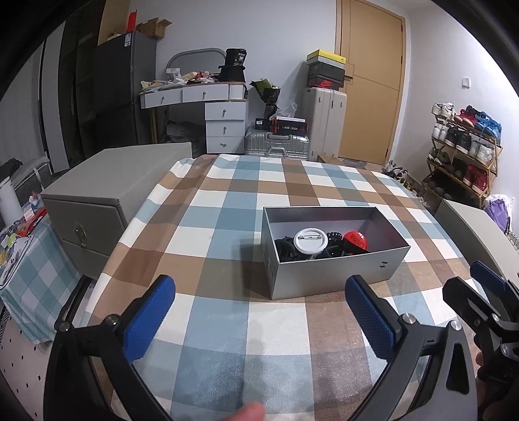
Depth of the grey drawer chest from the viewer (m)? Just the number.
0.298

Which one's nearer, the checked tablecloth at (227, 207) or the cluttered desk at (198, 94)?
checked tablecloth

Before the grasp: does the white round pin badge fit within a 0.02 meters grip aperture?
no

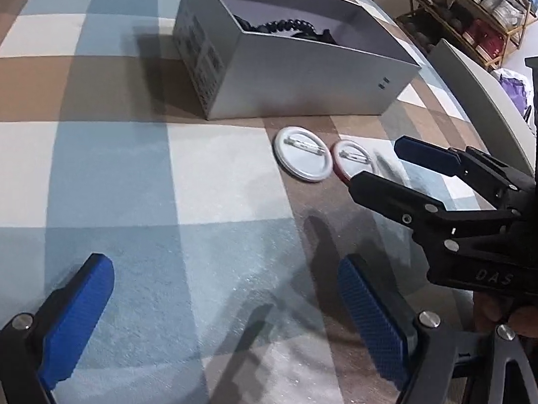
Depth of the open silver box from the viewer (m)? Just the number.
0.181

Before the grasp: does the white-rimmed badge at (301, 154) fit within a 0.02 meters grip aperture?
no

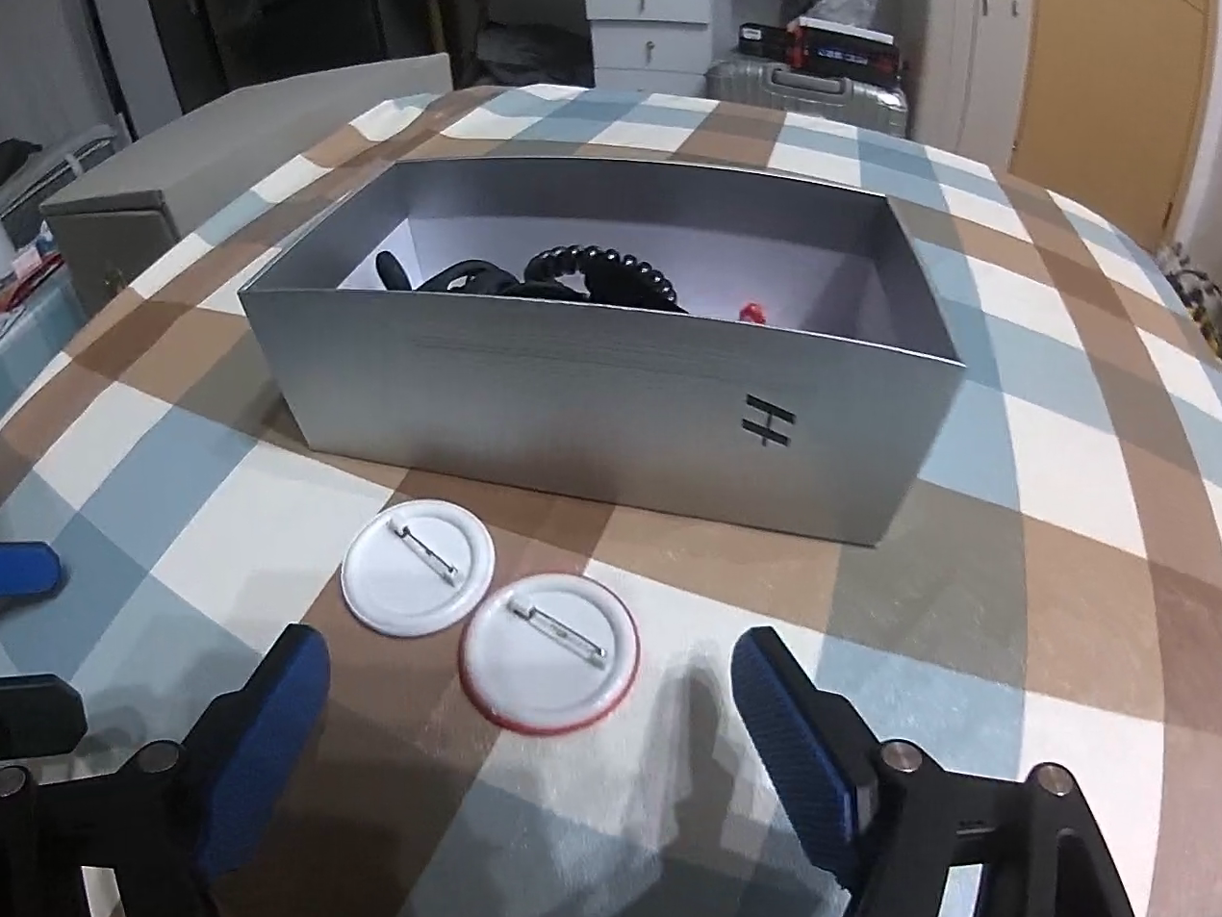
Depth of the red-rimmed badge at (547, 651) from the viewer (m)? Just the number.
0.134

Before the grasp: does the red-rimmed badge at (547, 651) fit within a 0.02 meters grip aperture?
no

